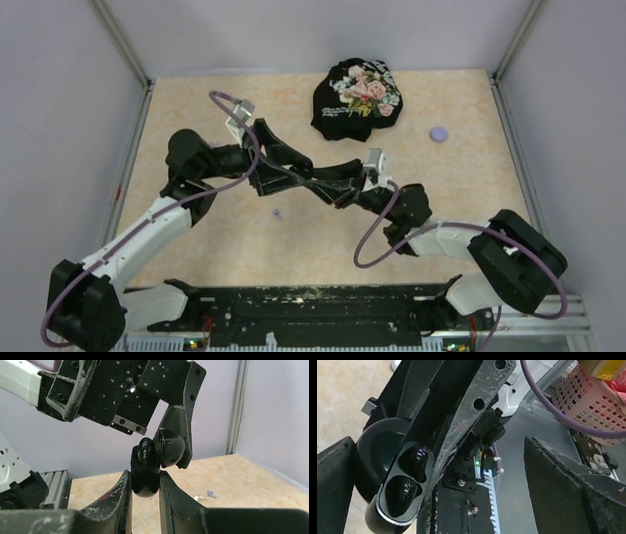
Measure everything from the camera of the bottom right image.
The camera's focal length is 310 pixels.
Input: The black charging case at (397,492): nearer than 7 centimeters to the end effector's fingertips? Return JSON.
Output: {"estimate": true}
